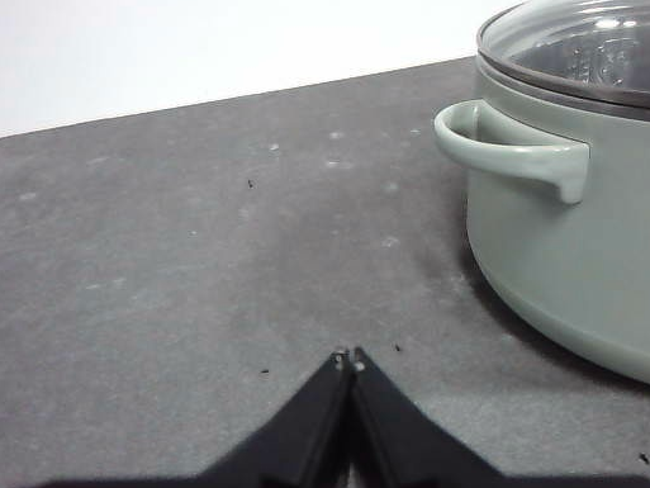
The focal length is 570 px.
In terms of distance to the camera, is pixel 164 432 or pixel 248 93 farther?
pixel 248 93

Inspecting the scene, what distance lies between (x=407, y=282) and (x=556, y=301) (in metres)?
0.119

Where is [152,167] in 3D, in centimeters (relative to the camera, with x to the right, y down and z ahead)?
(-17.5, -7.7, 59.5)

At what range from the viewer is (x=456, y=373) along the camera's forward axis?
0.951 feet

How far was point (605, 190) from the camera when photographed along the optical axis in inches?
8.44

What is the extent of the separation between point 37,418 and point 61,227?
0.237m

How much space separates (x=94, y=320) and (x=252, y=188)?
191 mm

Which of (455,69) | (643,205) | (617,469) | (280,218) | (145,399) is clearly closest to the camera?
(643,205)

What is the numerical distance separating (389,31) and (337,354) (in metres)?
0.707

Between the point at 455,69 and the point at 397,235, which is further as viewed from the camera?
the point at 455,69

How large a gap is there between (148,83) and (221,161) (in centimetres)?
24.8

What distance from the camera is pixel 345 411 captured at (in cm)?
11.1

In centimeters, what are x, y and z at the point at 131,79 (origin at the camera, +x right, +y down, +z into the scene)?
(-24.8, -21.2, 75.6)

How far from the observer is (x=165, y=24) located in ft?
2.379

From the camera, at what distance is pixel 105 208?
0.528m

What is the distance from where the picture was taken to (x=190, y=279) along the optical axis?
15.90 inches

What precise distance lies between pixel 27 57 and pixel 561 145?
2.330ft

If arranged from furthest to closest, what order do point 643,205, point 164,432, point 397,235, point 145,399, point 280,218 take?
point 280,218, point 397,235, point 145,399, point 164,432, point 643,205

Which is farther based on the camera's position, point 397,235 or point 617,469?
point 397,235

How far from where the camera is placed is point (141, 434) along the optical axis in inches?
11.37

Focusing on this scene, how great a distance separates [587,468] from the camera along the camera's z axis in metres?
0.234

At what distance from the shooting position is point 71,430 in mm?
299

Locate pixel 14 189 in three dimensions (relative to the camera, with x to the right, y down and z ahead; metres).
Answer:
(-0.316, -0.056, 0.605)
